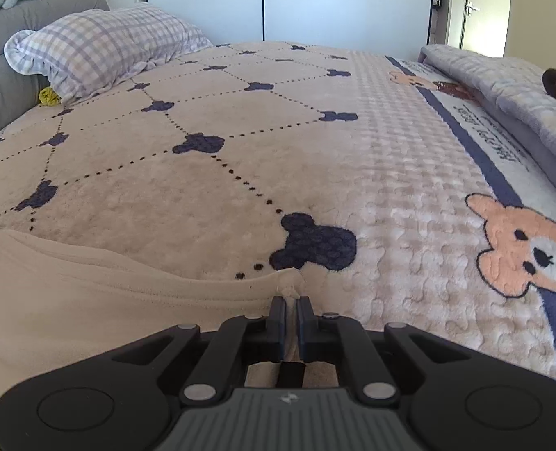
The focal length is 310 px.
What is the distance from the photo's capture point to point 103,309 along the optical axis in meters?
0.140

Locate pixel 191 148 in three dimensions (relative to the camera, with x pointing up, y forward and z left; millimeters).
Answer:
(89, 333, 99)

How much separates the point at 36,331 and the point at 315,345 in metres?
0.152

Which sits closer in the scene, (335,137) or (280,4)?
(335,137)

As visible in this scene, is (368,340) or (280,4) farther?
(280,4)

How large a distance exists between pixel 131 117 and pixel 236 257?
1.268 feet

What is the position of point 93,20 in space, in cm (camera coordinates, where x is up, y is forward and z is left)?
(58.1, 59.9, 52.8)

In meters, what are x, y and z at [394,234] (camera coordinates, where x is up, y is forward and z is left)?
(-0.007, 0.212, -0.085)

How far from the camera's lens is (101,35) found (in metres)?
0.607

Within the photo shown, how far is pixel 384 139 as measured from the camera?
13.83 inches

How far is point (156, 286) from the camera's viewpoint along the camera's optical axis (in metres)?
0.150

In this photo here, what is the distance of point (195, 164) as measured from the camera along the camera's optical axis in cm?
30.3

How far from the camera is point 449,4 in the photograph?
3.482 feet

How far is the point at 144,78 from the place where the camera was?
68.8 centimetres

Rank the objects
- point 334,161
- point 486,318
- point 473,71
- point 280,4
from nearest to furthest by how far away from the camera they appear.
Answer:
point 486,318 → point 334,161 → point 473,71 → point 280,4

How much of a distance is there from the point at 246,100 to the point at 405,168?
0.314 m

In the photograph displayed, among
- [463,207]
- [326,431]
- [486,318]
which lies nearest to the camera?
[326,431]

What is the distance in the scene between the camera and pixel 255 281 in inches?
6.09

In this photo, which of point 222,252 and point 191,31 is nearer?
point 222,252

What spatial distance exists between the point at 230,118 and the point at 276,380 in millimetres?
376

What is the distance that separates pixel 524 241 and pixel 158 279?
274 mm

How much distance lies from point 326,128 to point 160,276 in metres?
0.301

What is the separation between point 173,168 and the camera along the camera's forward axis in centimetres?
29.6
